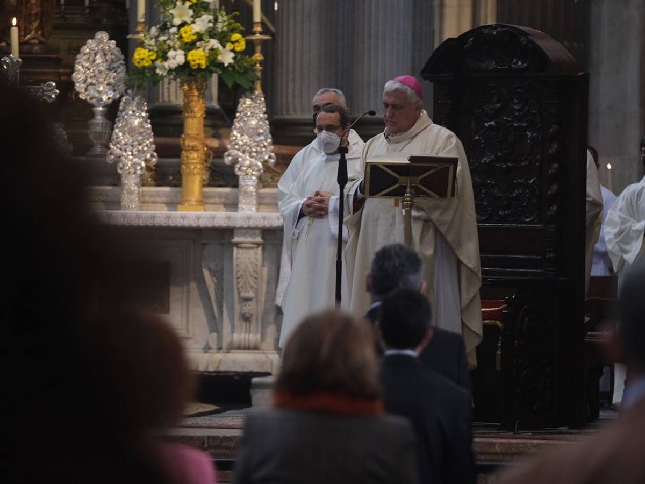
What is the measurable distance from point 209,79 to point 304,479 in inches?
576

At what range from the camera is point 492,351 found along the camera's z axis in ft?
56.1

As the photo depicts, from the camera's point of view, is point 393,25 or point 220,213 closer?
point 220,213

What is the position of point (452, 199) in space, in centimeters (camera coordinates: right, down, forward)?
(69, -22, 1465)

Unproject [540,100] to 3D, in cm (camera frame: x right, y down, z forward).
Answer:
(130, -84, 1659)

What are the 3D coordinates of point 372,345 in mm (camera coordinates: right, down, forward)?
(106, 218, 5848)

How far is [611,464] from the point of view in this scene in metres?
3.41

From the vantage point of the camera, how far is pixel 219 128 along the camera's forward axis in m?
21.5

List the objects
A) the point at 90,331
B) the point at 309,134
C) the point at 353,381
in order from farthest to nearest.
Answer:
the point at 309,134 → the point at 353,381 → the point at 90,331

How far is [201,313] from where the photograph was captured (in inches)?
768

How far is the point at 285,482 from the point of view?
566 cm

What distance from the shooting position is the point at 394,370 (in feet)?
25.2

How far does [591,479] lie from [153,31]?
15.9 m

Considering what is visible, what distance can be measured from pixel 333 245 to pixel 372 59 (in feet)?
22.0

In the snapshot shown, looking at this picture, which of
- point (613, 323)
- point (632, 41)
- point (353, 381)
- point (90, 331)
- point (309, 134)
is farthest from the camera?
point (632, 41)

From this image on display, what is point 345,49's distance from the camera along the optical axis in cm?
2520

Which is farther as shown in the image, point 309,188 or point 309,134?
point 309,134

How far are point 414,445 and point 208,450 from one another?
29.3 ft

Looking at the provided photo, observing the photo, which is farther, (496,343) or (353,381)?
(496,343)

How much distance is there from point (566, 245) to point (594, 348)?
105 centimetres

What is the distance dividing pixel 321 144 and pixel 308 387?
1205cm

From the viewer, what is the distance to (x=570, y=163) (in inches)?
651

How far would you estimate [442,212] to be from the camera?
1466 cm
